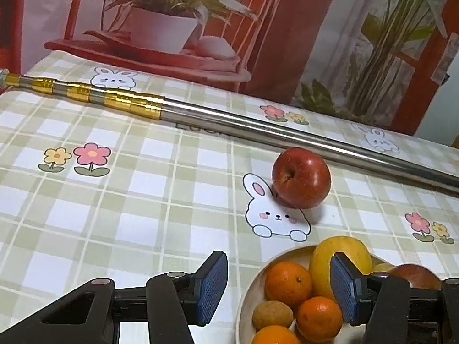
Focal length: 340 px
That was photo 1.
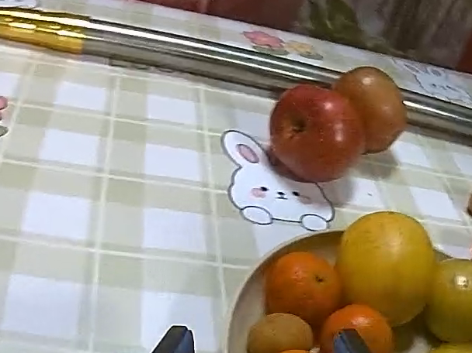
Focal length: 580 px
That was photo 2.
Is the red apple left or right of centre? right
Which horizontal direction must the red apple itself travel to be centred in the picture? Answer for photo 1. left
